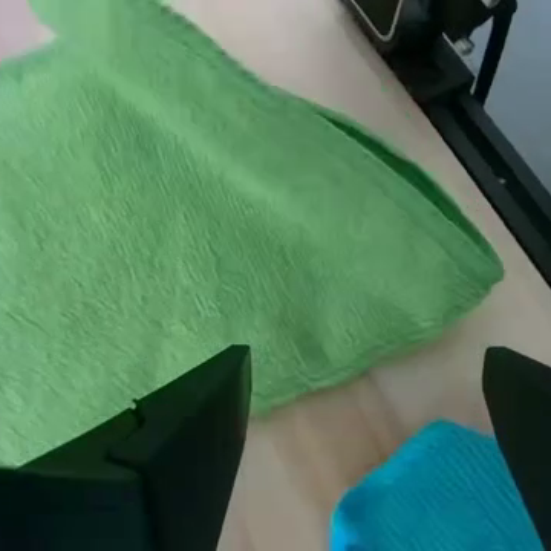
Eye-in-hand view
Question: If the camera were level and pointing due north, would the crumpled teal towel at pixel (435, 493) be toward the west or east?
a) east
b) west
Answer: a

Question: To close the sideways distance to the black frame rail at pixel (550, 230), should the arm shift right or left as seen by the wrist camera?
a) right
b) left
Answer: a

